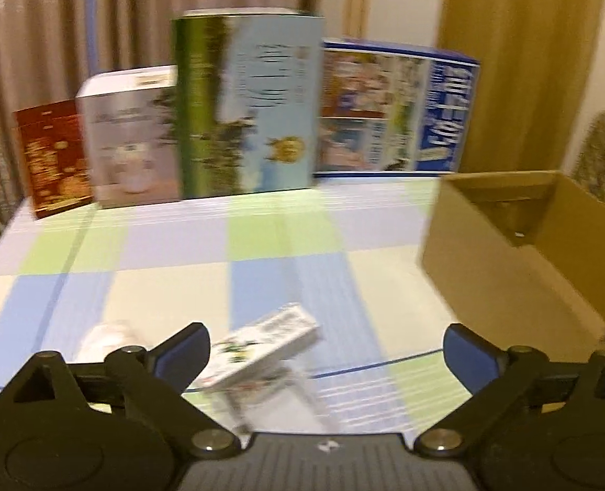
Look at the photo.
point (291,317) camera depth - 37.6 cm
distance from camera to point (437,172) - 68.1 cm
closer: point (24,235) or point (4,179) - point (24,235)
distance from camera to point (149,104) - 47.0 cm
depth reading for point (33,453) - 4.9 cm
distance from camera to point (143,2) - 108.0 cm
